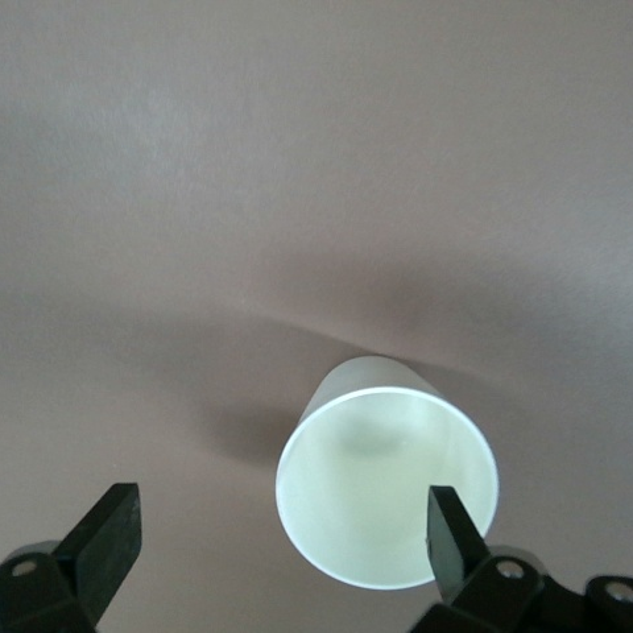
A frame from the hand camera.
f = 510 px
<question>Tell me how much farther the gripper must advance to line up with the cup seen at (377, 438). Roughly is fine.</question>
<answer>10 centimetres.</answer>
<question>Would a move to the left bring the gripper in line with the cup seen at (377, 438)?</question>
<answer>No.</answer>
